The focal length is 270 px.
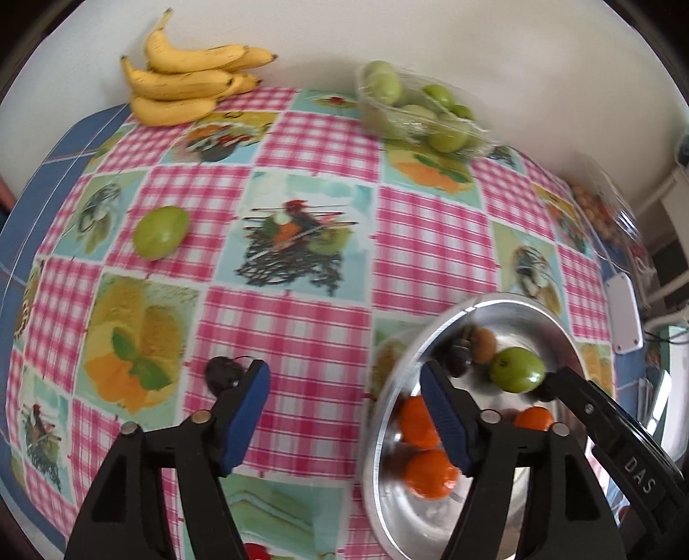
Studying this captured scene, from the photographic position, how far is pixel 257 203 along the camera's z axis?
21.2cm

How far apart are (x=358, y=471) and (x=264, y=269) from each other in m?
0.161

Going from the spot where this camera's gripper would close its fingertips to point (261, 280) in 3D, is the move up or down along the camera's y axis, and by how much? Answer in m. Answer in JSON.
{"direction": "up", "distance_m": 0.047}

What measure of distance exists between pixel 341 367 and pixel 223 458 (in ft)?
0.399

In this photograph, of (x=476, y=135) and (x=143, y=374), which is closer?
(x=143, y=374)

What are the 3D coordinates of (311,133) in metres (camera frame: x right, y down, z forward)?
(-0.037, -0.184, 0.258)

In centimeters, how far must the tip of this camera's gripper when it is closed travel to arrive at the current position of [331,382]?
4.7

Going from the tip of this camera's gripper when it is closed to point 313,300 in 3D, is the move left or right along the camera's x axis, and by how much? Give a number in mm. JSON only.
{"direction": "left", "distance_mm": 21}

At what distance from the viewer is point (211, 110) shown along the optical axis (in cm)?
24.4

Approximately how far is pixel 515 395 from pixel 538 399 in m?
0.029

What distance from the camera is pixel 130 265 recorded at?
0.175m

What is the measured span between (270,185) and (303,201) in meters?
0.037

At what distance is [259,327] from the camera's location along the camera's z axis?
0.177 meters

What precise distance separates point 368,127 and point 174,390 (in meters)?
0.315

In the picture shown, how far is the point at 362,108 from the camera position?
24.3 cm

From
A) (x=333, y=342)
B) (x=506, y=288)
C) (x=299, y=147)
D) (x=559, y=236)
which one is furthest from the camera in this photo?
(x=559, y=236)

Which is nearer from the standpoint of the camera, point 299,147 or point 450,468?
point 450,468

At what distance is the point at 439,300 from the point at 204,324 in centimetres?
18.1

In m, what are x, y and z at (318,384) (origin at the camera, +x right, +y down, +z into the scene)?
(-0.016, 0.059, 0.169)

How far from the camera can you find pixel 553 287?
0.233 metres

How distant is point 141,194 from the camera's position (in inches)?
7.89

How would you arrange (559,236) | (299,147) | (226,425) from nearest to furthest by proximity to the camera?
(226,425), (299,147), (559,236)

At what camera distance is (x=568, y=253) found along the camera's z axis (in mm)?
258

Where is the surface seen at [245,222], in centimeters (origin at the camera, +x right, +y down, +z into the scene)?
(-8.2, -6.1, 20.5)

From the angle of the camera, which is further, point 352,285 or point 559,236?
point 559,236

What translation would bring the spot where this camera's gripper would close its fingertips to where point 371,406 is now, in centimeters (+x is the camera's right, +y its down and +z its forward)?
(2.0, 4.0, 3.7)

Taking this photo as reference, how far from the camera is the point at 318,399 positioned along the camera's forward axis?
0.542ft
